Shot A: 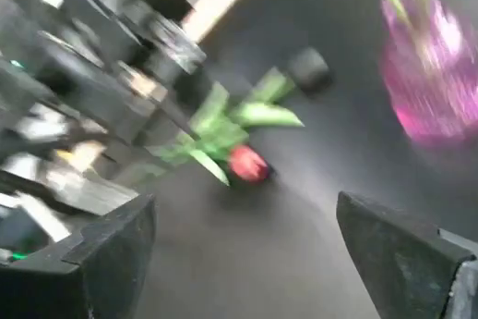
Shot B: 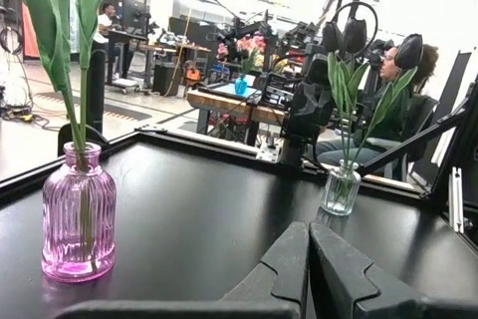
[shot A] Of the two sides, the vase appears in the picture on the right.
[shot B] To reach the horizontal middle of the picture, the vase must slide right.
